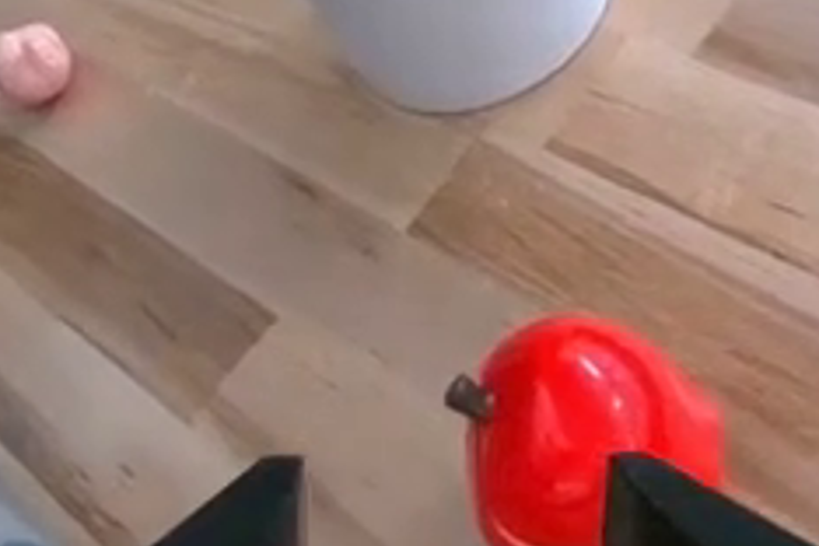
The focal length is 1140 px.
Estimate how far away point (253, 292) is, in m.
0.368
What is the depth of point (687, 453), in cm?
25.2
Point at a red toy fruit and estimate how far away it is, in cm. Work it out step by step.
Pixel: (575, 397)
Opposite edges: (473, 499), (678, 370)
Apparent span = sqrt((678 - 473)^2 + (499 - 370)^2) = 242 px
True span: about 5.5 cm
Depth = focal length * true span / apparent span = 1140 * 5.5 / 242 = 25.9 cm
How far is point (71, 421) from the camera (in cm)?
37.5
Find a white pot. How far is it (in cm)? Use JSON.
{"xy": [460, 1], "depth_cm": 32.3}
